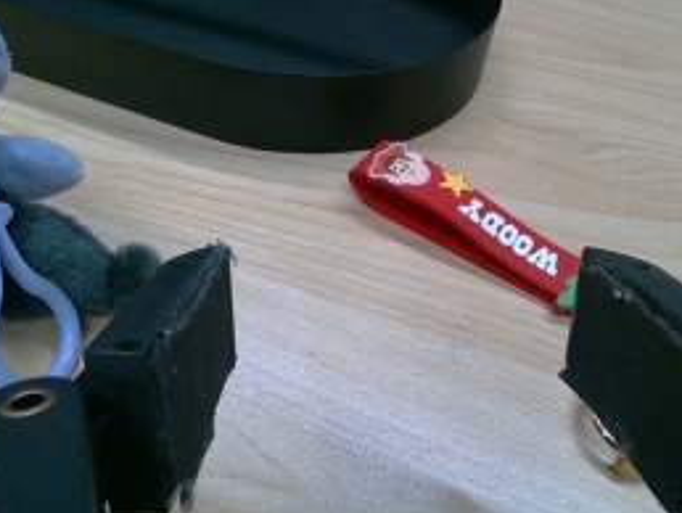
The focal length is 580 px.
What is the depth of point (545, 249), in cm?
16.2
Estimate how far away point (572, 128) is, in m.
0.219
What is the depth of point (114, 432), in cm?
6.9
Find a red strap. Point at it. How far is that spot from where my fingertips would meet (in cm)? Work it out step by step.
Where the fingertips would meet: pixel (401, 300), depth ≈ 11.2 cm
Red strap: pixel (421, 194), depth ≈ 16.7 cm
Forward = object depth - fingertip depth = 16.7 - 11.2 = 5.5 cm
Right of the fingertips ≈ 1.0 cm
Down from the fingertips ≈ -2.8 cm
Total distance = √(forward² + right² + down²) = √(5.5² + 1.0² + (-2.8)²) = 6.3 cm
